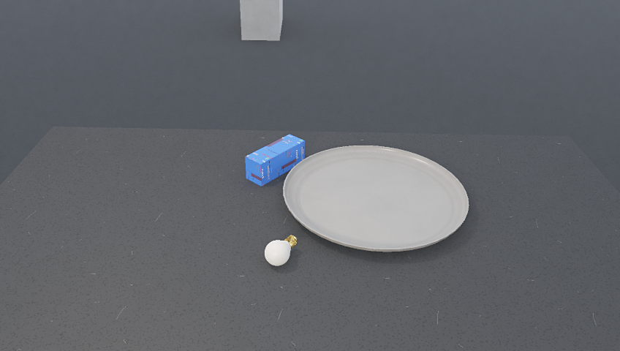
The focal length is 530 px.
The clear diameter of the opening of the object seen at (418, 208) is 0.259 metres.
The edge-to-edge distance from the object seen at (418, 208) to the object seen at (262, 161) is 0.015 metres.
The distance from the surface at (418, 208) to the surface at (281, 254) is 0.228 metres.
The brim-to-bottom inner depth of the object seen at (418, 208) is 0.015 metres.
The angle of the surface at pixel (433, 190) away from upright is 90 degrees.
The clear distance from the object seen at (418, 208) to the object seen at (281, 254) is 0.027 metres.
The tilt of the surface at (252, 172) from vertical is 0 degrees.
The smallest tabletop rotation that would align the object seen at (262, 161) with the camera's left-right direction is 50 degrees.
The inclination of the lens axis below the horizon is 32 degrees.
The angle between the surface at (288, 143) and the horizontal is 1 degree.
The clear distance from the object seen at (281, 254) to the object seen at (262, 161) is 0.146 metres.
